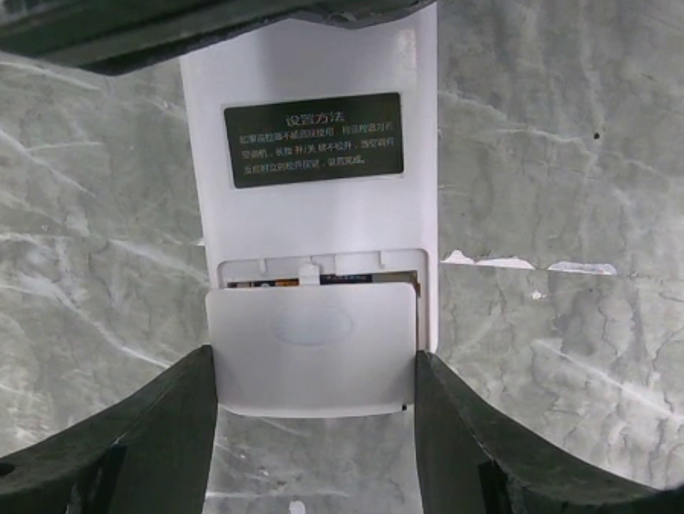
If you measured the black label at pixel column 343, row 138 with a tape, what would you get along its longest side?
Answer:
3.6 cm
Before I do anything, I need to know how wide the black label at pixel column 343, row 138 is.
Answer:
1.6 cm
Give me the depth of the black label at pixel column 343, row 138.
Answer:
12.7 cm
